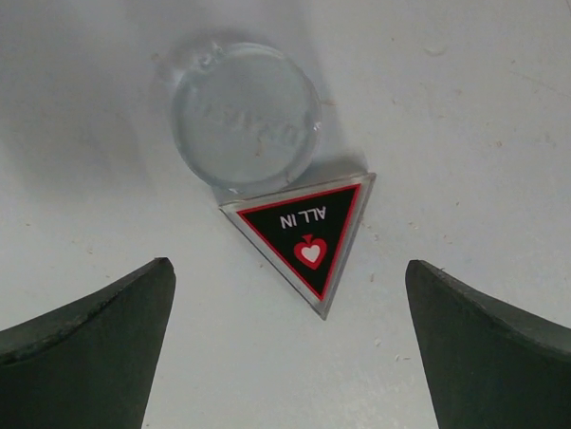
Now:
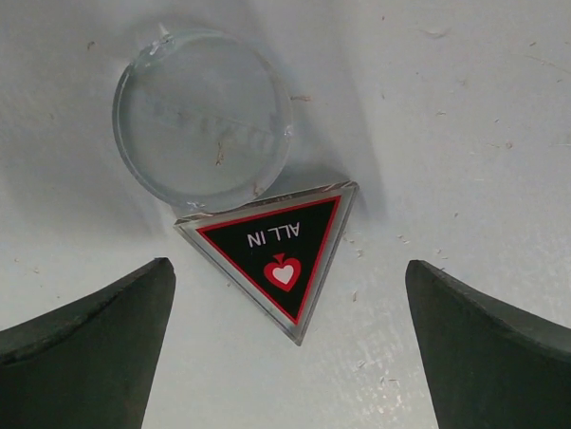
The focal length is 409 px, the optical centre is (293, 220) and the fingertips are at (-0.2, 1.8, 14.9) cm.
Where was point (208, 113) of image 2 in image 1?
[250, 113]
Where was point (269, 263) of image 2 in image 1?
[299, 243]
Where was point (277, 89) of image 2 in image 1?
[308, 94]
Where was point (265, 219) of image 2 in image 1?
[296, 203]
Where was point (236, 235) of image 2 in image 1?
[271, 217]
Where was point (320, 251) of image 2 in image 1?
[342, 233]
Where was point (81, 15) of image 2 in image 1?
[148, 32]
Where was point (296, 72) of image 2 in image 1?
[324, 81]
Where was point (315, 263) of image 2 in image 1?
[338, 245]
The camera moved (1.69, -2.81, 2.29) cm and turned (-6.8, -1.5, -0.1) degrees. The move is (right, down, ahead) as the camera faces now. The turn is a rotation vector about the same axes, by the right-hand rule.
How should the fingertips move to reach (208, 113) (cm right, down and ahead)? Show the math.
Same point in image 1: (250, 113)
Lens distortion: small
With the camera's turn undone = (250, 113) rotated by (6.8, 1.5, 0.1) degrees = (260, 59)
Shift in y = 59 - 113 = -54 px
Pixels from centre = 59 - 220 = -161 px
Depth = (focal length · move down - pixels from centre · move ahead) / shift = (409 · (-2.81) - (-161) · 2.29) / (-54) = (-1149.29 - (-368.69)) / (-54) = -780.6 / (-54) = 14.5 cm
Right of the camera = (x - centre x) · depth / focal length = (208 - 293) · 14.5 / 409 = -3.0 cm
Down from the camera = (y - centre y) · depth / focal length = (113 - 220) · 14.5 / 409 = -3.8 cm
From the fingertips = (right, down, depth) - fingertips = (-3.0, -3.8, 14.5) - (-0.2, 1.8, 14.9) = (-2.8, -5.6, -0.4) cm
Would the fingertips close on that exact spot? no
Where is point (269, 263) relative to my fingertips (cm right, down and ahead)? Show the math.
Same point in image 1: (299, 243)
Lens distortion: small
With the camera's turn undone = (299, 243) rotated by (6.8, 1.5, 0.1) degrees = (310, 194)
Shift in y = 194 - 263 = -69 px
Pixels from centre = 194 - 220 = -26 px
Depth = (focal length · move down - pixels from centre · move ahead) / shift = (409 · (-2.81) - (-26) · 2.29) / (-69) = (-1149.29 - (-59.54)) / (-69) = -1089.75 / (-69) = 15.8 cm
Right of the camera = (x - centre x) · depth / focal length = (269 - 293) · 15.8 / 409 = -0.9 cm
Down from the camera = (y - centre y) · depth / focal length = (263 - 220) · 15.8 / 409 = 1.7 cm
From the fingertips = (right, down, depth) - fingertips = (-0.9, 1.7, 15.8) - (-0.2, 1.8, 14.9) = (-0.7, -0.1, 0.9) cm
Would the fingertips close on that exact spot? maybe
